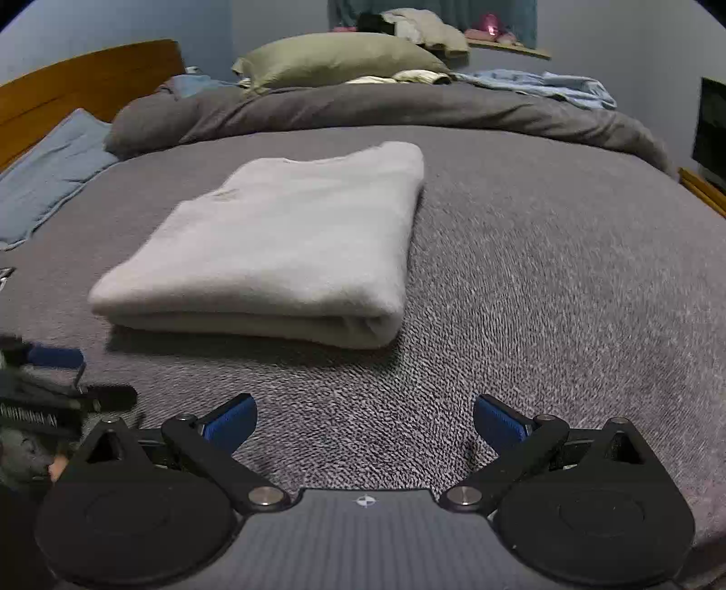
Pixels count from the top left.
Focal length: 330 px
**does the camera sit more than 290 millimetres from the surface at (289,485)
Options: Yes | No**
No

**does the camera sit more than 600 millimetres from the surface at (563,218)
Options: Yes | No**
No

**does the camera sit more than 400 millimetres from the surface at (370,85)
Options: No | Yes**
Yes

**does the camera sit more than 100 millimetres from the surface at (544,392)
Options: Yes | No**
Yes

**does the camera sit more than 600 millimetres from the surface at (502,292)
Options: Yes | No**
No

